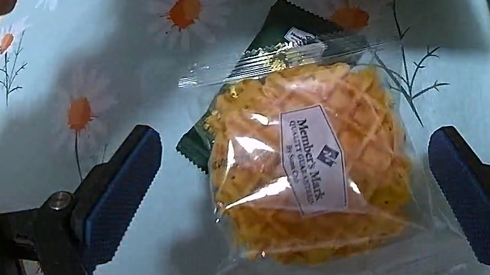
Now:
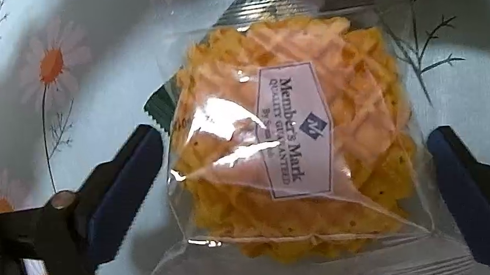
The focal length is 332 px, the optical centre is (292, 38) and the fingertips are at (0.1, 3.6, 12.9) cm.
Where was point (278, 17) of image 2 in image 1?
[289, 65]
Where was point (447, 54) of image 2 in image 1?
[434, 80]
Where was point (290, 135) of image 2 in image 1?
[310, 164]
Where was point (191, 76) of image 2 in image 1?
[223, 122]
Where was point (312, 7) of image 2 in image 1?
[316, 54]
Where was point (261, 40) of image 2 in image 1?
[278, 88]
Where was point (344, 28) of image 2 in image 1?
[345, 72]
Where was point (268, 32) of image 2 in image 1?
[283, 81]
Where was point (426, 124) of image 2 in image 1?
[418, 142]
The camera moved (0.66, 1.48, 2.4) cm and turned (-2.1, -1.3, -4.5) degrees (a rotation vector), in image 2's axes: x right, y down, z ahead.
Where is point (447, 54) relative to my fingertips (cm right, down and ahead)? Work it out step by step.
In image 1: (434, 80)
Lens distortion: too large to triangulate
Depth ≈ 13.3 cm
Right of the camera ≈ 6.7 cm
Down from the camera ≈ 0.7 cm
Offset = (right, down, depth) - fingertips = (6.7, 0.7, 13.3) - (0.1, 3.6, 12.9) = (6.6, -2.9, 0.4) cm
Between the fingers? no
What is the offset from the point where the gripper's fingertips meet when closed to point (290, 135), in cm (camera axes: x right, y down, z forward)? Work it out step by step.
In image 1: (310, 164)
Lens distortion: small
Without the rotation = (310, 164) rotated by (2.1, 1.3, 4.5) degrees = (308, 152)
Shift in x = 308 - 290 = 18 px
Pixels from centre = 308 - 292 = 16 px
Depth = (focal length * move right - pixels from centre * move ahead) / shift = (332 * 0.66 - 16 * 2.4) / 18 = (219.12 - 38.4) / 18 = 180.72 / 18 = 10.0 cm
Right of the camera = (x - centre x) * depth / focal length = (290 - 292) * 10.0 / 332 = -0.1 cm
Down from the camera = (y - centre y) * depth / focal length = (135 - 38) * 10.0 / 332 = 2.9 cm
Offset = (right, down, depth) - fingertips = (-0.1, 2.9, 10.0) - (0.1, 3.6, 12.9) = (-0.2, -0.7, -2.9) cm
Between the fingers? maybe
